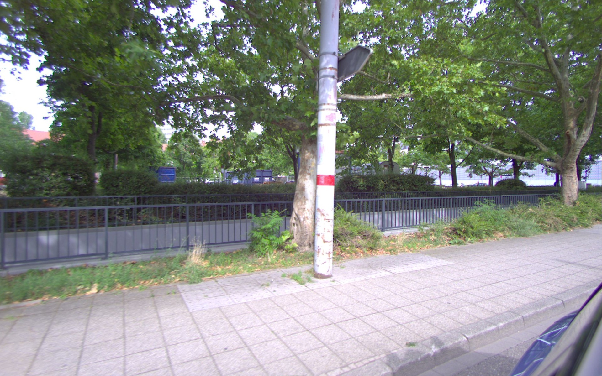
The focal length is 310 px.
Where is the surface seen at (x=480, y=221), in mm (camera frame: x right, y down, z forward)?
(4537, 880, 7711)

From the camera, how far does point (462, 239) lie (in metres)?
7.07

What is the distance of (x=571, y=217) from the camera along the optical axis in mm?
9954

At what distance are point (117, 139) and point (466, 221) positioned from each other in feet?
50.3

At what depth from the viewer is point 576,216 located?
993 cm

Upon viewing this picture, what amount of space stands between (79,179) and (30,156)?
1.39 meters

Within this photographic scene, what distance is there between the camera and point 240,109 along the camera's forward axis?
242 inches

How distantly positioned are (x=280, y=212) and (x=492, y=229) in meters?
5.79

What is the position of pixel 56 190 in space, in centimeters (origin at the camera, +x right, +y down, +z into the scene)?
(-741, 19, 958)

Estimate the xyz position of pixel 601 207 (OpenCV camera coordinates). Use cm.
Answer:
(1076, 80, 1099)

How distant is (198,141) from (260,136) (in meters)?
2.56

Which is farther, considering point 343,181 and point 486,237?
point 343,181

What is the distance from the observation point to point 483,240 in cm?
736

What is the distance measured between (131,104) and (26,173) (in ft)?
11.8

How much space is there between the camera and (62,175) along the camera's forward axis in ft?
31.3

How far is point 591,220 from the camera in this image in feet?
33.9

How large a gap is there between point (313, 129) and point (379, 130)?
15484mm

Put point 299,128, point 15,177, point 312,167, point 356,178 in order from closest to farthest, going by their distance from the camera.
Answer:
point 299,128, point 15,177, point 356,178, point 312,167

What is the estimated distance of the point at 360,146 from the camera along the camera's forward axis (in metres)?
14.9

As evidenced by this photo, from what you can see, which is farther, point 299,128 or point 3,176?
point 3,176

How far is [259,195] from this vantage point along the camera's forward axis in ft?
41.5

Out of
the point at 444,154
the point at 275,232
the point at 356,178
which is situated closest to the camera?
the point at 275,232

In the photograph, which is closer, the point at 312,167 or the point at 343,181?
the point at 343,181
